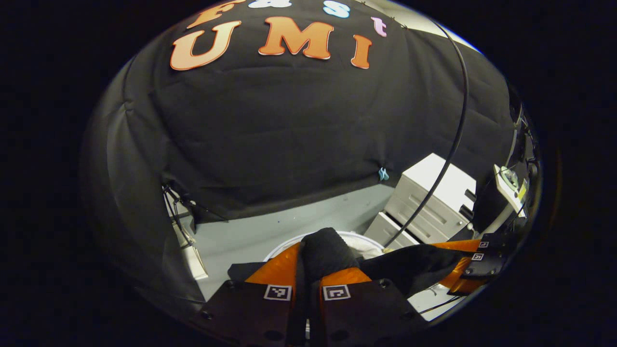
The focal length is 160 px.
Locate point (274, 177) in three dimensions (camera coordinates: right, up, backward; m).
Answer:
(-0.193, -0.016, -0.899)

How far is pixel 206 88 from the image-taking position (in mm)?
436

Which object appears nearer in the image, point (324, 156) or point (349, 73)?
point (349, 73)

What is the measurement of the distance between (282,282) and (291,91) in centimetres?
71.3

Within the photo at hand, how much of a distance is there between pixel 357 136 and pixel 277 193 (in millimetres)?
669

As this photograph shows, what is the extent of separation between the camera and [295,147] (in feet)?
2.609

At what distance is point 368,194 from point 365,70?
1143 millimetres

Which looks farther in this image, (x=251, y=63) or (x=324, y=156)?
(x=324, y=156)

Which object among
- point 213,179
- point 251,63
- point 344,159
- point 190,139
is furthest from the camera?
point 344,159

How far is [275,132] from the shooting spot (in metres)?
0.702

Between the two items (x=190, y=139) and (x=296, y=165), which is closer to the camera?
(x=190, y=139)

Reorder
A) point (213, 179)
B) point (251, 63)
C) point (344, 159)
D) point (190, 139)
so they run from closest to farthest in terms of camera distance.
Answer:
point (251, 63) < point (190, 139) < point (213, 179) < point (344, 159)

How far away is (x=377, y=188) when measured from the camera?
1.396 m

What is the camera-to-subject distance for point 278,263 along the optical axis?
9.7 centimetres

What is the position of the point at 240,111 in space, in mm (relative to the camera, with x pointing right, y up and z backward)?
(-291, 315, -569)

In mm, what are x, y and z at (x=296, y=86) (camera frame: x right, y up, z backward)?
(-50, 444, -569)

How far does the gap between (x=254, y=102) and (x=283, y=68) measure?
0.693 feet

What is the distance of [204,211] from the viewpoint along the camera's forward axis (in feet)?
2.969

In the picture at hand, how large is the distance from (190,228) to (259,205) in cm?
60.7

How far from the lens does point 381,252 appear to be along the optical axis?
423 millimetres

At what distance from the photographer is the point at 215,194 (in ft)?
2.804

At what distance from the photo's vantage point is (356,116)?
0.790 m

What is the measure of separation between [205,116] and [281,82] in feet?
1.230
